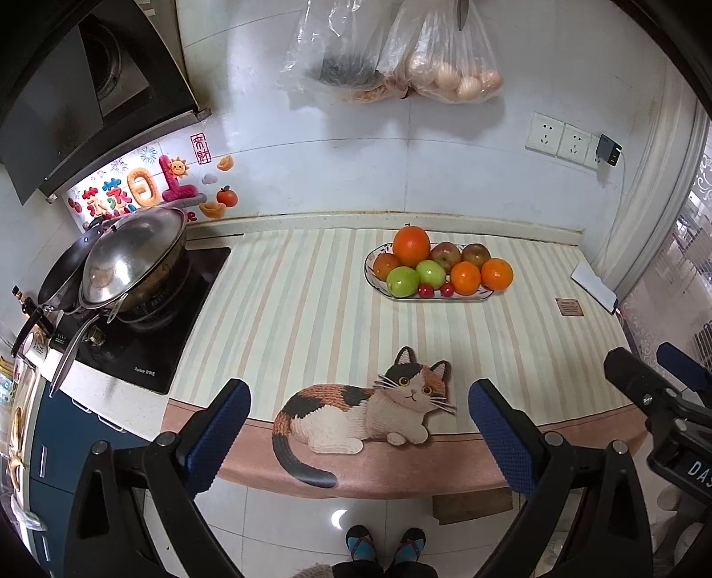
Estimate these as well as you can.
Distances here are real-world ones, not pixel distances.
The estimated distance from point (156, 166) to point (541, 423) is 102.5 cm.
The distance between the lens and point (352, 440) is 35.9 cm.
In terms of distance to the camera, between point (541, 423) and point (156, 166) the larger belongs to point (156, 166).
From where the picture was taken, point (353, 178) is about 57.3 cm away.
